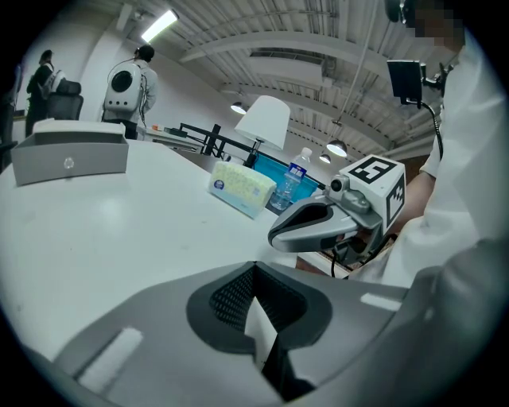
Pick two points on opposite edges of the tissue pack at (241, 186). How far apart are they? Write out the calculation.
Real span ≈ 14.0 cm
Endpoints: (213, 169), (267, 201)
Span in the image = √((267 − 213)² + (201 − 169)²) = 63 px
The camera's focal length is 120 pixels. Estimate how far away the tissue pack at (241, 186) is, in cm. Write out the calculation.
Depth = focal length × real span / span in the image = 120 × 14.0 / 63 = 26.7 cm
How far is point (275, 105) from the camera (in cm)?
36.7
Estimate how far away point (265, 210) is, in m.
0.338
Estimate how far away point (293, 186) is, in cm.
49.8
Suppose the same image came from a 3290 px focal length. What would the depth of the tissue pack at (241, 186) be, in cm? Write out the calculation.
Depth = focal length × real span / span in the image = 3290 × 14.0 / 63 = 731.1 cm
